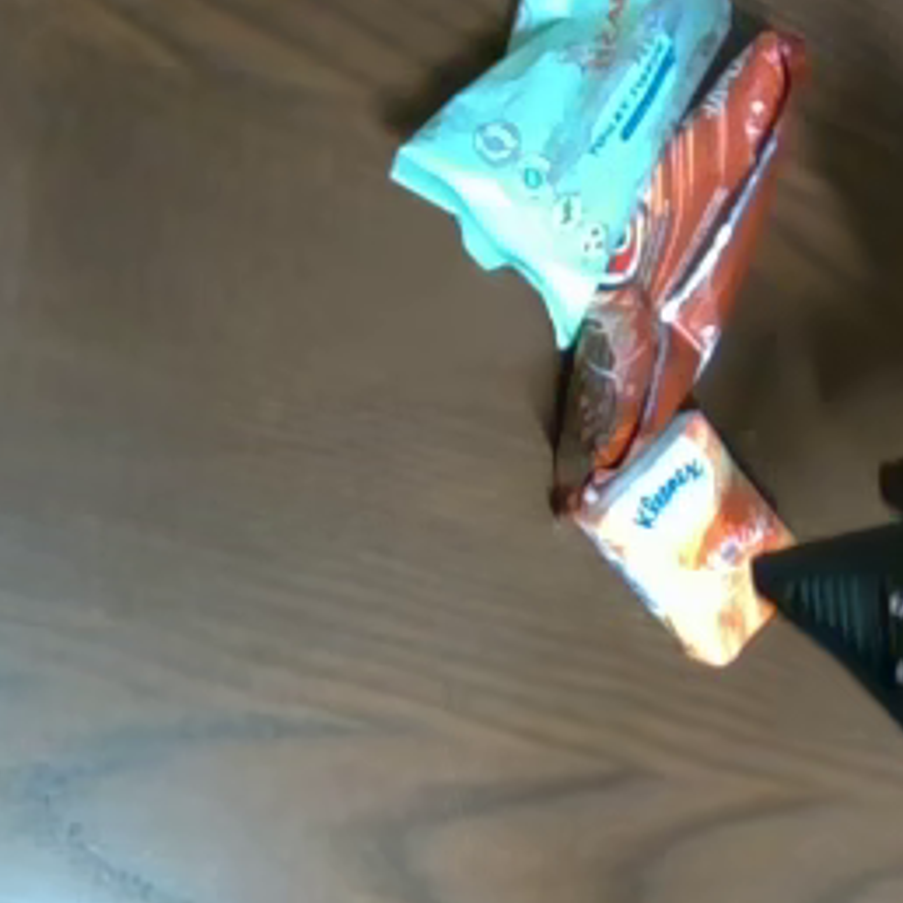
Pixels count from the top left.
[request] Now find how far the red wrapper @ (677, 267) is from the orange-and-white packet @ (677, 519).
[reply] 81 mm
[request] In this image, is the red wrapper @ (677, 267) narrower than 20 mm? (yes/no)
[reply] no
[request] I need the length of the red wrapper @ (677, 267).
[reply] 162 mm
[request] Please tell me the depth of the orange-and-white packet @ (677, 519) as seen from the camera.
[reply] 371 mm
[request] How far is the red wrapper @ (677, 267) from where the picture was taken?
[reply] 368 mm
